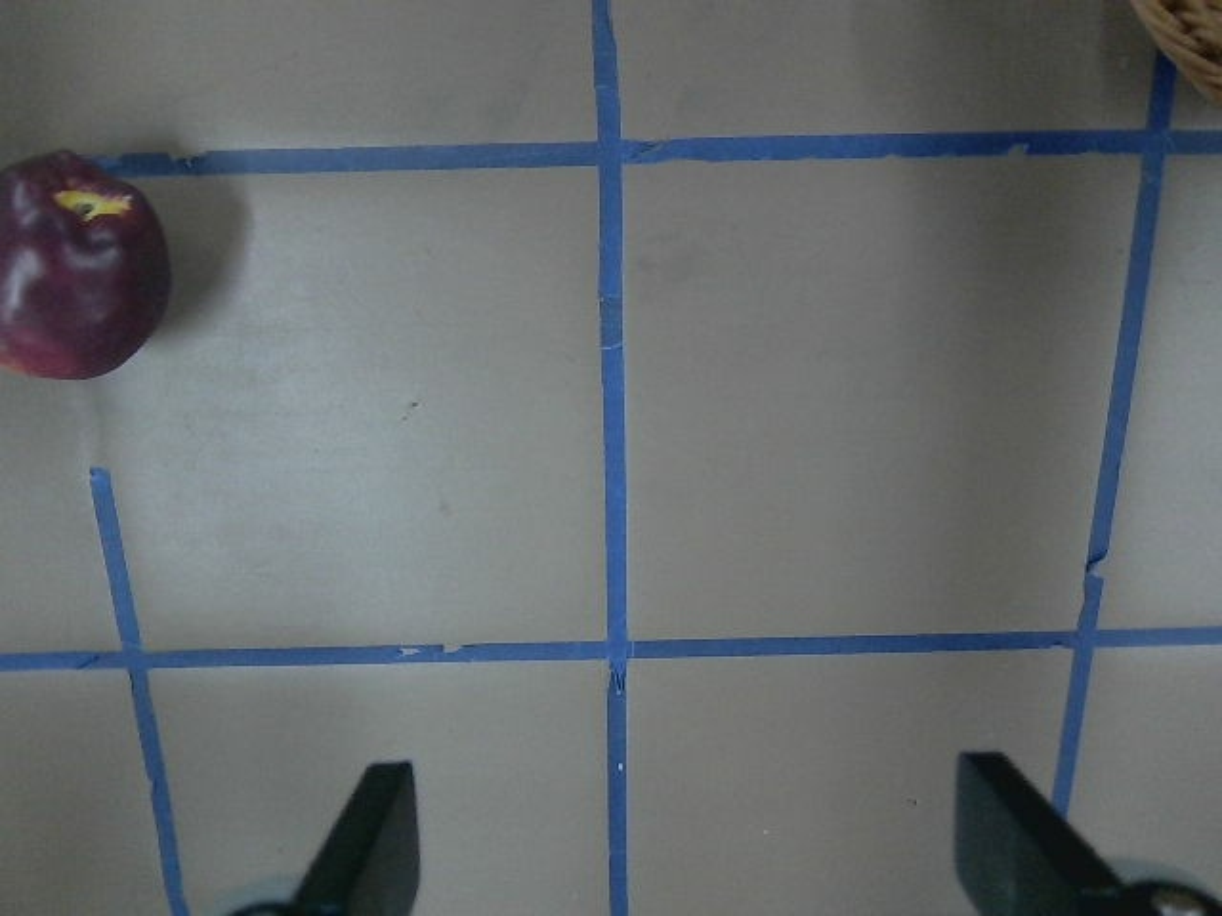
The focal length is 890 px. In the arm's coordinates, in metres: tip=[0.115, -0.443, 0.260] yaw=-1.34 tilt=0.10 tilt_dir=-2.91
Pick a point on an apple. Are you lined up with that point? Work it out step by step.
Apple: pixel (83, 239)
Going straight down, the gripper lands at: (640, 461)
Gap right in the picture: about -0.214 m
Gap up in the picture: about 0.106 m
Picture right, in the arm's axes = (cos(yaw), sin(yaw)) = (cos(-1.34), sin(-1.34)) = (0.229, -0.973)
Picture up, in the arm's axes = (-sin(yaw), cos(yaw)) = (0.973, 0.229)
Move = gap right * picture right + gap up * picture up = -0.214 * (0.229, -0.973) + 0.106 * (0.973, 0.229) = (0.054, 0.232) m
Goal = tip + move = (0.115, -0.443) + (0.054, 0.232) = (0.169, -0.211) m
Distance to move = sqrt(0.054^2 + 0.232^2) = 0.238 m
Lined up (within 0.02 m)? 0.238 >= 0.02, so no
